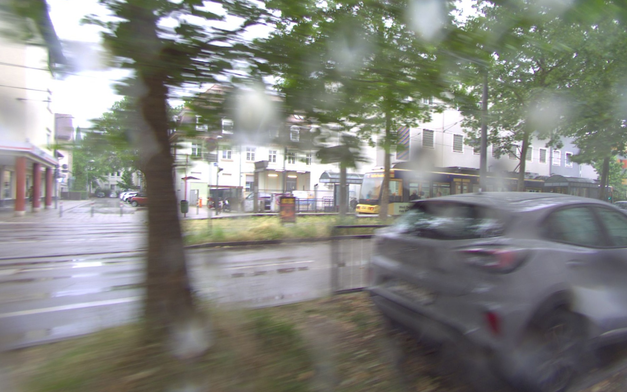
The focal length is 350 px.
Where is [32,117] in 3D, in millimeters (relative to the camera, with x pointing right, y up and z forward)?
(-16823, 4519, 21197)

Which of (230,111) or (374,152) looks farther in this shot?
(374,152)

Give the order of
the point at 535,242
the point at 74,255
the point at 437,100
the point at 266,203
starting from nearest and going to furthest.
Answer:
the point at 437,100 → the point at 535,242 → the point at 74,255 → the point at 266,203

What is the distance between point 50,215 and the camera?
65.4 feet

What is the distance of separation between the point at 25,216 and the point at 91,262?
16111 mm

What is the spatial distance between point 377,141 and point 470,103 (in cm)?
2451

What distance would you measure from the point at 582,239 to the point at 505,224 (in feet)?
2.73

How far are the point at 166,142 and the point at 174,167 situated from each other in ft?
0.65

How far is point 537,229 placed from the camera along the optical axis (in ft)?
9.01

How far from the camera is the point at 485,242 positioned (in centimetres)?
257

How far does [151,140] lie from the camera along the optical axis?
2.68 metres

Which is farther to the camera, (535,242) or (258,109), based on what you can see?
(258,109)

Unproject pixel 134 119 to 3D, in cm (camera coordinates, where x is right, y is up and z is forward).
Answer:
(-135, 55, 267)

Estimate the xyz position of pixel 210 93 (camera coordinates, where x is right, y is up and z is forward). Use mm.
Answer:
(-1078, 1026, 3676)

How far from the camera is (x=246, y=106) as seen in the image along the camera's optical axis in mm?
4078

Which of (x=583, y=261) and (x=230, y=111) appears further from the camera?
(x=230, y=111)

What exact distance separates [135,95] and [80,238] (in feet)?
32.9

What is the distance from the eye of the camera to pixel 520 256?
8.31 feet

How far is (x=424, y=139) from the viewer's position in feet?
101

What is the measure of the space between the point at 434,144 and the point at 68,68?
3188 centimetres

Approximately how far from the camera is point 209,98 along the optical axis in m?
3.35

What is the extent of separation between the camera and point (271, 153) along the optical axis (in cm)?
382

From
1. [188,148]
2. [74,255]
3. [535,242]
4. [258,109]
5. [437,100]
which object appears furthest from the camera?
[74,255]
